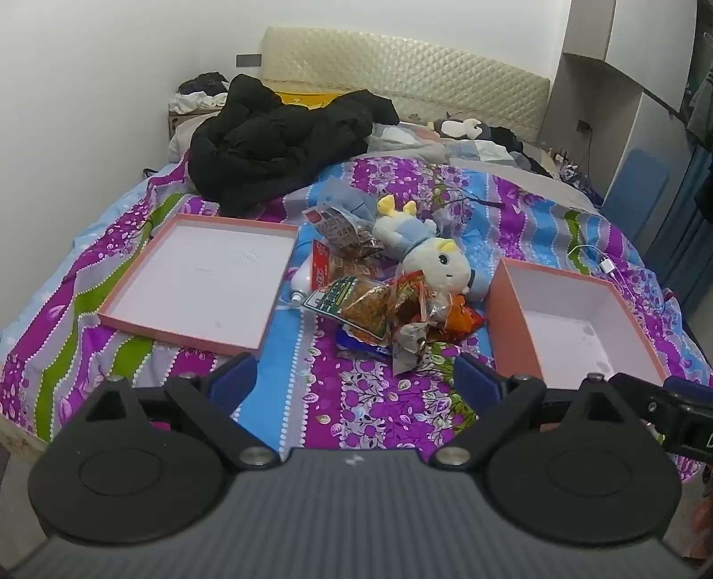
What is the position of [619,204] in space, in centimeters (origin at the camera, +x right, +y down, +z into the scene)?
(160.4, -46.4, 152.4)

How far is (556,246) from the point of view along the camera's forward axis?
0.87 meters

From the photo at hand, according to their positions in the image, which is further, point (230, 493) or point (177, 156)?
point (177, 156)

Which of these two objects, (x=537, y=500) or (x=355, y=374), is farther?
(x=355, y=374)

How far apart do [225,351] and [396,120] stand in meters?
1.14

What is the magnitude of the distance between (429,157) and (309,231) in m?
0.51

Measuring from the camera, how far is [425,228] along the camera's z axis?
67.1 cm

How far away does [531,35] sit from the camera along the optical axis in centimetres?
149.6

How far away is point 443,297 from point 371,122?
0.75 metres

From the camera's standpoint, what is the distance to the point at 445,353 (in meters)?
0.54

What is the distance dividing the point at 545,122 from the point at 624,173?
0.64 m

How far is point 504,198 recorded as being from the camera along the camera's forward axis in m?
0.86

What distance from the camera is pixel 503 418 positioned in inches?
2.76

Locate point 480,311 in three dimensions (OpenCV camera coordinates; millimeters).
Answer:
(251, 64, 642)

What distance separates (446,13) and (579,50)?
85.2cm

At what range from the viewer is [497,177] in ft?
2.88

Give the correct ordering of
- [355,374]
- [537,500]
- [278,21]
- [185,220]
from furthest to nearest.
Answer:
[278,21] > [185,220] > [355,374] > [537,500]

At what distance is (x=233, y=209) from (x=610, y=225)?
3.808ft

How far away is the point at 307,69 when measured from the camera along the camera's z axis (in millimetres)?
1715

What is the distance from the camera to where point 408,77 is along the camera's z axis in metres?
1.74

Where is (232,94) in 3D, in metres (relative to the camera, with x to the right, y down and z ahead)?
(-0.425, -0.640, 0.962)

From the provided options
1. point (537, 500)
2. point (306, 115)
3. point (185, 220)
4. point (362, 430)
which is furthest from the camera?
point (306, 115)

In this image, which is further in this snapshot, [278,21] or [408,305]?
[278,21]
